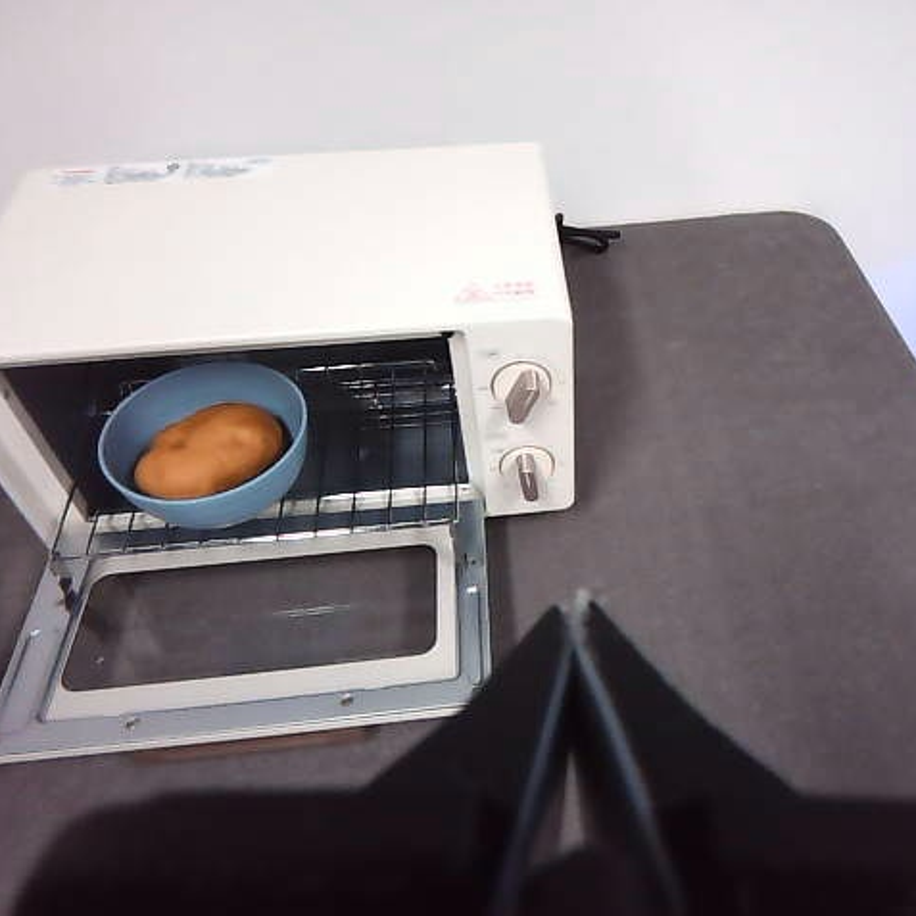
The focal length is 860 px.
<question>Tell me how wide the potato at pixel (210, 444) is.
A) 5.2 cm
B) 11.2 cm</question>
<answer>A</answer>
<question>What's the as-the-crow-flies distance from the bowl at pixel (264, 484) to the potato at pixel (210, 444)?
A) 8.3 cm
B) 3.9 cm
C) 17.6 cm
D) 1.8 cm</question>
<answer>B</answer>
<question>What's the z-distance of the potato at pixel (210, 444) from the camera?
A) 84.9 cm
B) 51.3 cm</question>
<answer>B</answer>
